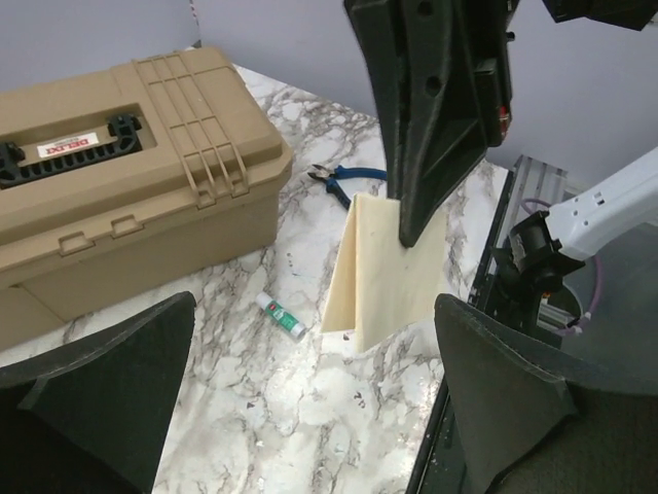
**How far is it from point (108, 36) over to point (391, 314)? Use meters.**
0.781 metres

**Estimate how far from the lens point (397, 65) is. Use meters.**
0.201 metres

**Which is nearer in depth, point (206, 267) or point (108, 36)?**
point (206, 267)

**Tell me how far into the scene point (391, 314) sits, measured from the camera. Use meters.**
0.220 metres

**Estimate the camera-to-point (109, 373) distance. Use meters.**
0.092 metres

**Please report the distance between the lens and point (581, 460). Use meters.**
0.063 metres

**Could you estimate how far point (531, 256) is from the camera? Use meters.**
0.510 metres

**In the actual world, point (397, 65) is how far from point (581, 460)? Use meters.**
0.187 metres

